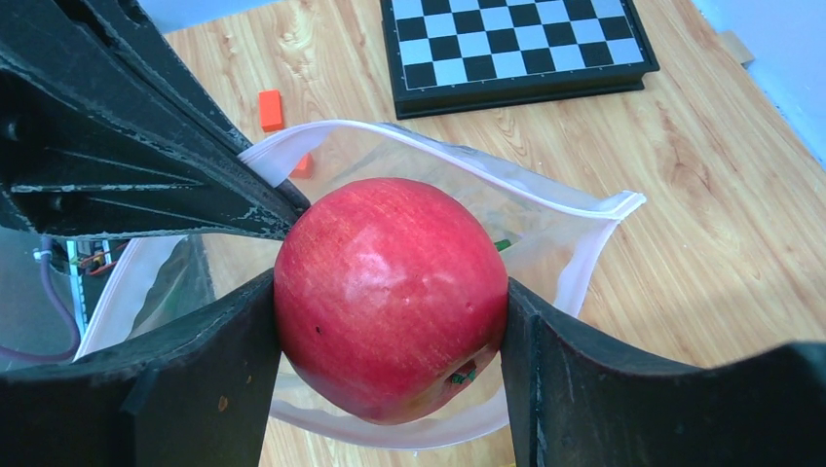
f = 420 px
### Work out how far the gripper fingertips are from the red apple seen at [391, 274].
1.7 inches

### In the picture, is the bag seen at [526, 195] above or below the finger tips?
above

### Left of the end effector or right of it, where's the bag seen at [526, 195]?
right

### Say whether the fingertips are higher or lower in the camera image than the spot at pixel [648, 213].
lower

